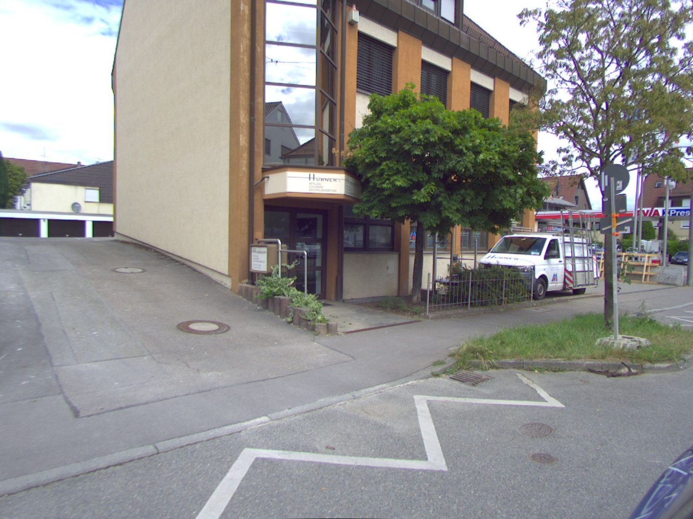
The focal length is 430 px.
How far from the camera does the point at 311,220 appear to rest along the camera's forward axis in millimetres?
11440

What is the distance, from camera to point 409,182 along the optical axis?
781cm

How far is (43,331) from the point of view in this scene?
5.47m

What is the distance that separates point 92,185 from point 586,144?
40.3 meters

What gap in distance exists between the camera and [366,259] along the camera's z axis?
11.3 m

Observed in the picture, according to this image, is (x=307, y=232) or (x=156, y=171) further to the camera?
(x=156, y=171)

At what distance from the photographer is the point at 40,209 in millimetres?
35396

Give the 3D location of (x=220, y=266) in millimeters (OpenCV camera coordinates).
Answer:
(-2838, 141, 9587)

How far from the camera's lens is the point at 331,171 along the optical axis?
28.0 feet

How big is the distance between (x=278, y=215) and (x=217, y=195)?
8.13 feet

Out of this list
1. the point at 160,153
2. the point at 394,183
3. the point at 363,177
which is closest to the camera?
the point at 394,183

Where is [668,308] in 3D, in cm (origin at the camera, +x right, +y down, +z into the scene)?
(910, 133, 1237)

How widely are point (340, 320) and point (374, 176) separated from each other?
8.91 ft

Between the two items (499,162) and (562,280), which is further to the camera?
(562,280)

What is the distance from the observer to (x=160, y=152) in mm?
12560

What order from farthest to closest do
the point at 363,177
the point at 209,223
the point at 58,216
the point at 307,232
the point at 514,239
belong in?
the point at 58,216
the point at 514,239
the point at 307,232
the point at 209,223
the point at 363,177

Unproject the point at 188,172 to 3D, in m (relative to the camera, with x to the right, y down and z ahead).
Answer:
(-4.06, -2.14, 10.93)

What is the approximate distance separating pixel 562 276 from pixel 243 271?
9.83m

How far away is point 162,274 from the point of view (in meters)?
9.77

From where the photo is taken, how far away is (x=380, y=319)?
8162mm

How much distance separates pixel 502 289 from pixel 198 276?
724 cm

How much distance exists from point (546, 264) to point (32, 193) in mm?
39294

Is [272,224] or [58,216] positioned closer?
[272,224]
